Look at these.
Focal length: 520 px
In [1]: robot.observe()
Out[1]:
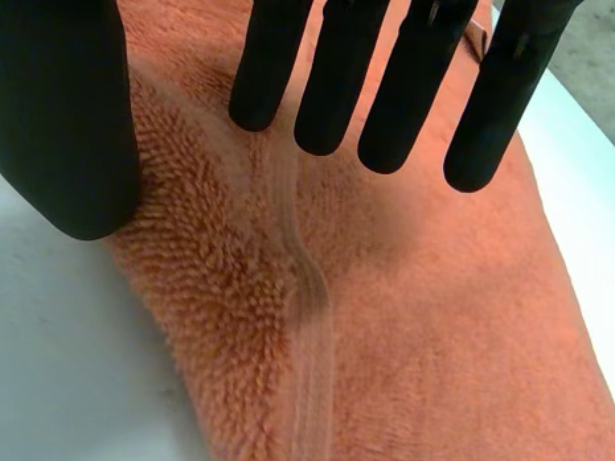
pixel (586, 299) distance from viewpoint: 0.278 m
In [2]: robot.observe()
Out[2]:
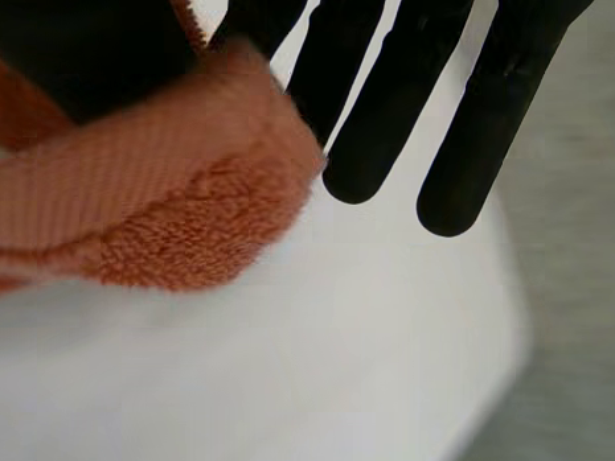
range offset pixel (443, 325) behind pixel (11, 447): 0.287 m
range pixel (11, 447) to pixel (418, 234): 0.370 m
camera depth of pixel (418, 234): 0.491 m
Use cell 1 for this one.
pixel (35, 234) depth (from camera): 0.114 m
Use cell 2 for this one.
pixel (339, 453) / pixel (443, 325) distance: 0.186 m
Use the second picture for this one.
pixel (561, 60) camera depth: 0.553 m
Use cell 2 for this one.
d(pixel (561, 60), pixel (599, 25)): 0.046 m
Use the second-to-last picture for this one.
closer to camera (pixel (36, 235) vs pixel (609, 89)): pixel (36, 235)
